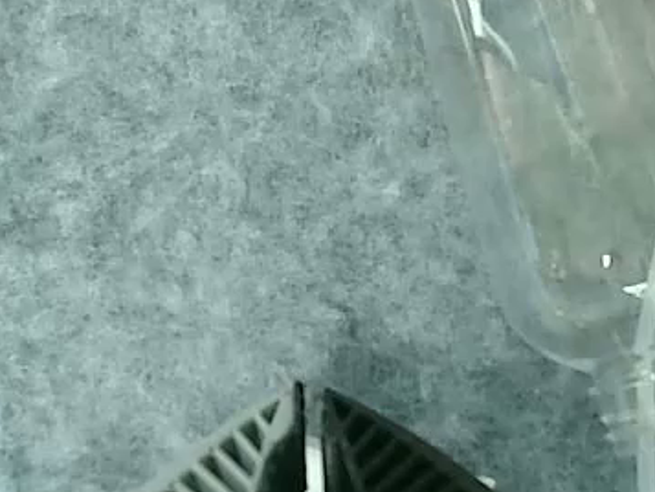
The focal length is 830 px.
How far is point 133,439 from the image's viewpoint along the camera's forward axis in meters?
0.151

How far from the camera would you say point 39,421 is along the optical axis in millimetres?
154

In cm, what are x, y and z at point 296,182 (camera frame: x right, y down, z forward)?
(-0.6, -1.2, 16.2)

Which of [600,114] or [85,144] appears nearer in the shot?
[600,114]

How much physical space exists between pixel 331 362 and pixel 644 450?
5.6cm

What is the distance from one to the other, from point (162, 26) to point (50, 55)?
2.3 centimetres

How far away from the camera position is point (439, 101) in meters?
0.163

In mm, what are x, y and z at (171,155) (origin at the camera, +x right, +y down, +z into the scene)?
(-30, -17, 167)

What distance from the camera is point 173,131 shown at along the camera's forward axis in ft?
0.553

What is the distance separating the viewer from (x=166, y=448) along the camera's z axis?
149 millimetres

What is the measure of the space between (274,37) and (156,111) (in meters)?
0.028

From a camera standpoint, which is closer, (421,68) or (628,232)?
(628,232)

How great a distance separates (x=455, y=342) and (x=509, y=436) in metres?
0.019

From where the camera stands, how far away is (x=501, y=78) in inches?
5.36

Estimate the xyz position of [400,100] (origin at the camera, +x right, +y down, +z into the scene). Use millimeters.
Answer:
(14, -28, 165)

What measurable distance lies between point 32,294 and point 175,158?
37mm

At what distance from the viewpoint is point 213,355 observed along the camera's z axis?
15.4 centimetres

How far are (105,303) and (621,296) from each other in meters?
0.093

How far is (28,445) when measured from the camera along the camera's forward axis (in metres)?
0.153

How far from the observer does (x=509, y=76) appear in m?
0.136
